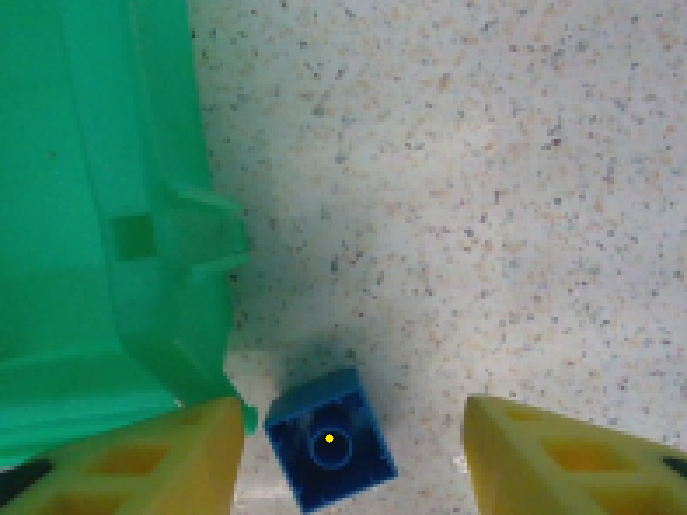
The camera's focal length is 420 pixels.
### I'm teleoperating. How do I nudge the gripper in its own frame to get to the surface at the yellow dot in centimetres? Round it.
Left 1cm, down 4cm, forward 3cm

